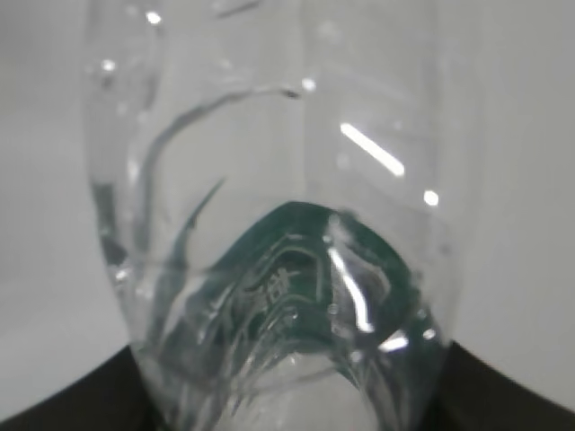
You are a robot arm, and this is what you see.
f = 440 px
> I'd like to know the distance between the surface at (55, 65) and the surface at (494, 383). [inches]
9.5 inches
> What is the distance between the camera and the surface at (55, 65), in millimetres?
230 millimetres
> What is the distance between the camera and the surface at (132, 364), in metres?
0.078 metres
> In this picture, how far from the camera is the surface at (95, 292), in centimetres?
29.2 centimetres
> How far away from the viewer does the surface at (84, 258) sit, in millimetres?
277 millimetres
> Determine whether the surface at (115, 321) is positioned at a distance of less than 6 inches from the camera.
no
